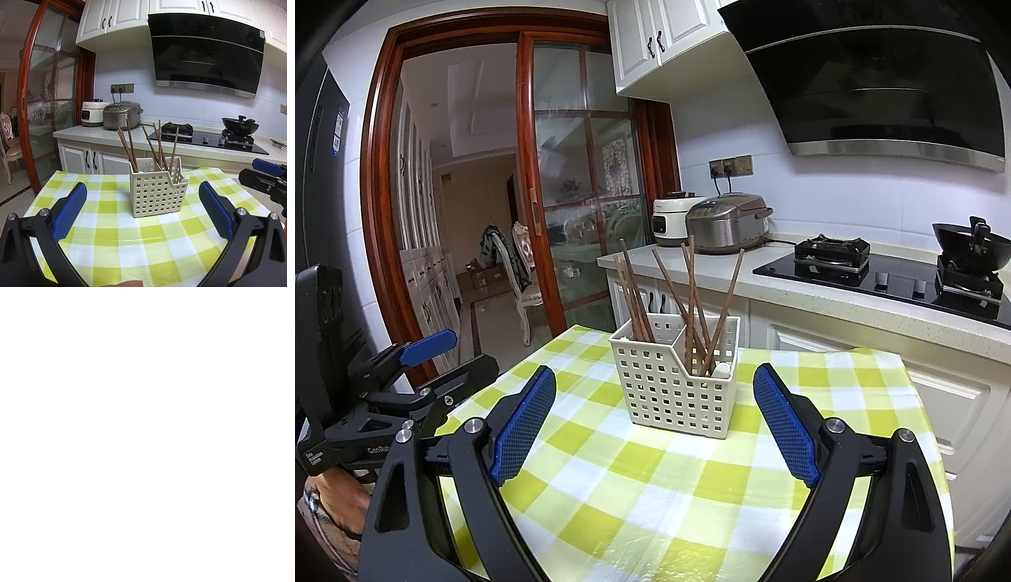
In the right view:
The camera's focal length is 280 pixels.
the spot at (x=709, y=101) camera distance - 45.3 inches
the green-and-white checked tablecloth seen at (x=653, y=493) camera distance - 10.3 inches
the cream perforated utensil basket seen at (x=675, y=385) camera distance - 12.6 inches
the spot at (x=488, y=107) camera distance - 103.0 inches
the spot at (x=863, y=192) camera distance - 30.2 inches
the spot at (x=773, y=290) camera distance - 23.4 inches
